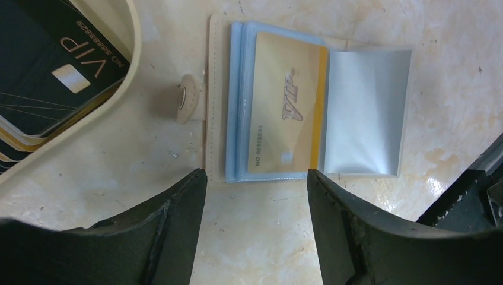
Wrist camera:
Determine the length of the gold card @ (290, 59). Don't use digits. Nine centimetres
